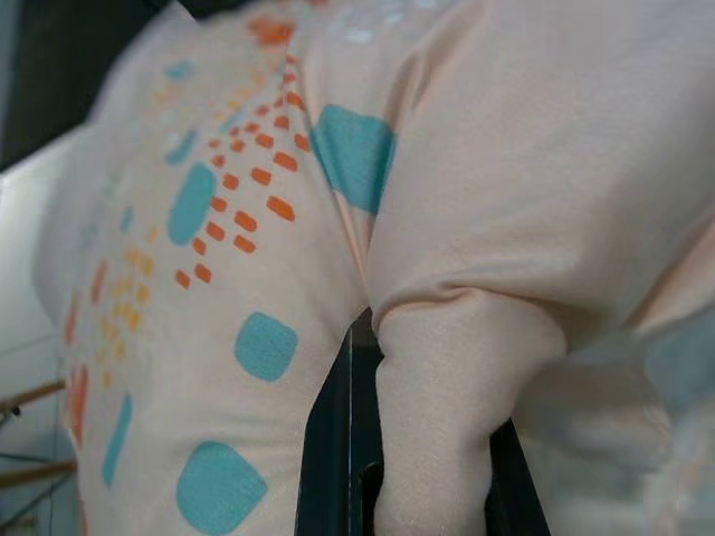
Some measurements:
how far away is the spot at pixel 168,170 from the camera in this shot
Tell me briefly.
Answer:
162mm.
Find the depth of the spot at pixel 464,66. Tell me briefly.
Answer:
Estimated at 88mm.
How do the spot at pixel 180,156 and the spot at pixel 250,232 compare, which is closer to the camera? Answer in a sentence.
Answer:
The spot at pixel 250,232 is in front.
